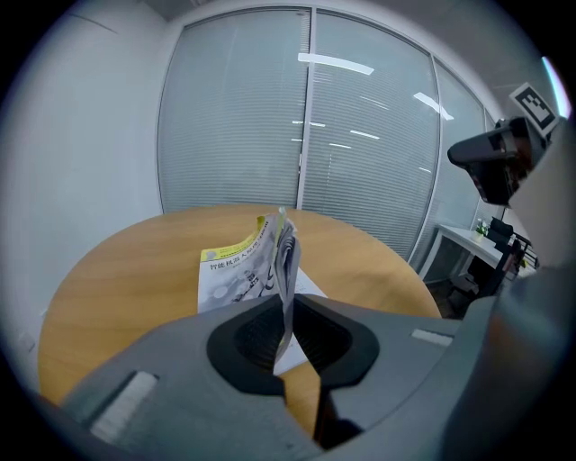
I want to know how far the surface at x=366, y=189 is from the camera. ~81.7 centimetres
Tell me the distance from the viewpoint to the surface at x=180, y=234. ~35.3 centimetres
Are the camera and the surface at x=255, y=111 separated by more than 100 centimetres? Nope
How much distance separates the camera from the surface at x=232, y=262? ~25.8 centimetres
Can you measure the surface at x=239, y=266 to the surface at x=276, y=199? ~66.5 centimetres
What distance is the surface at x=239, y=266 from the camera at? ~25.1 centimetres
